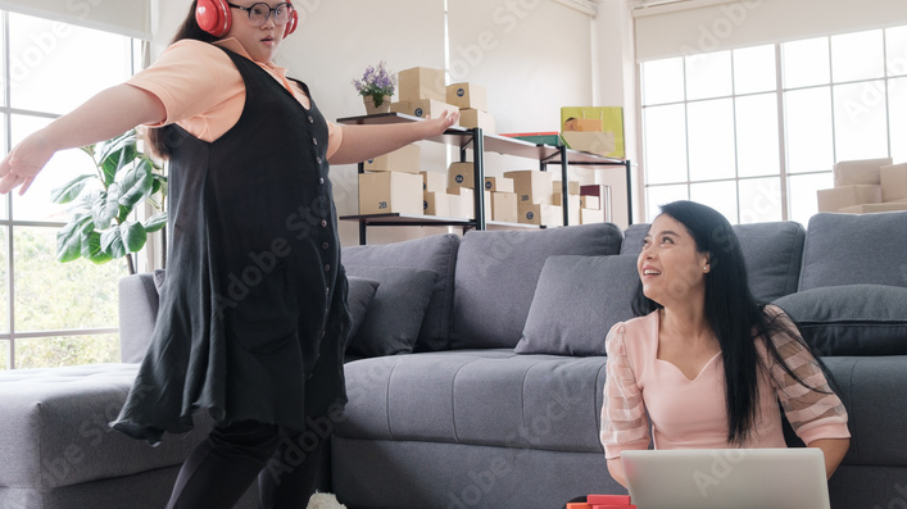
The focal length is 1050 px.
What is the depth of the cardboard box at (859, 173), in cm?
500.0
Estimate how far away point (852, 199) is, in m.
4.770
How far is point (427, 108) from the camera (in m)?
5.352
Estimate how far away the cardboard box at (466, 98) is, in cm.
571.5
